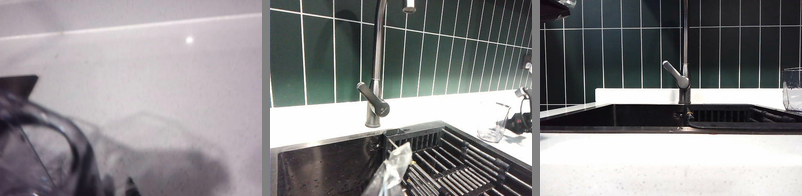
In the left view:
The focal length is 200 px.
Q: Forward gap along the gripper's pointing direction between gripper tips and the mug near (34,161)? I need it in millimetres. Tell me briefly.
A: About 46 mm along the axis.
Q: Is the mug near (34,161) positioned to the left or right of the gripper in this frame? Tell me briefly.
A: Easy: left.
